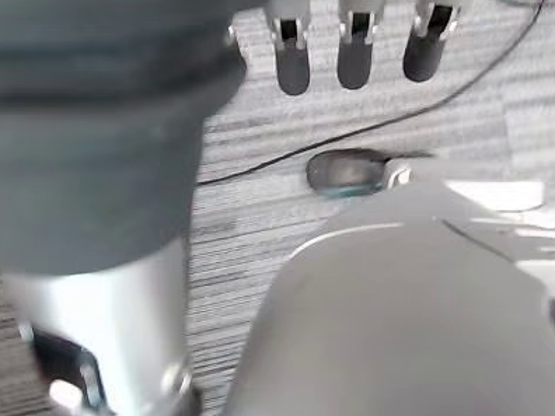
Query: Which has the larger distance to the camera, the spot at pixel [328, 394] or the spot at pixel [73, 362]?
Result: The spot at pixel [328, 394]
Query: the depth at the spot at pixel [390, 275]? Round it.
Result: 13 cm
Query: I'd like the distance from the camera to the spot at pixel [314, 116]. Round it.
Result: 61 cm
Query: Please report the distance between the lens and the spot at pixel [244, 406]. Round it.
Result: 11 cm
